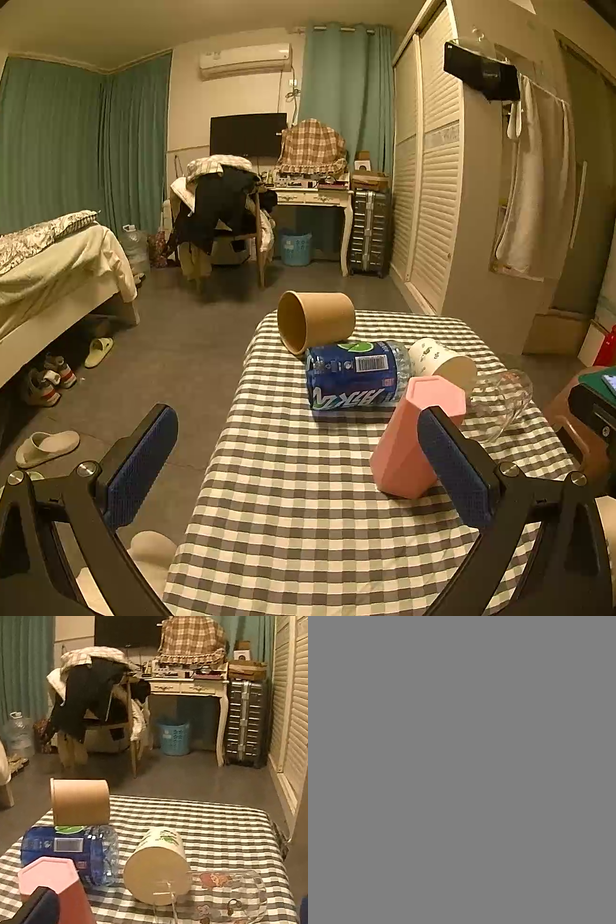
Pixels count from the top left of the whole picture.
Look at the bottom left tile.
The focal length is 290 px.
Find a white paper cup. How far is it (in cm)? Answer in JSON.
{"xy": [158, 872], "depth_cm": 29.0}
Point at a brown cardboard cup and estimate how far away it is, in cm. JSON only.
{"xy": [81, 802], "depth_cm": 40.5}
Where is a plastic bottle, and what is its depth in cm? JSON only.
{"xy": [71, 851], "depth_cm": 29.8}
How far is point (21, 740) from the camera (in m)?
2.457
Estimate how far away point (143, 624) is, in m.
2.366
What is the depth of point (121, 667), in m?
1.628
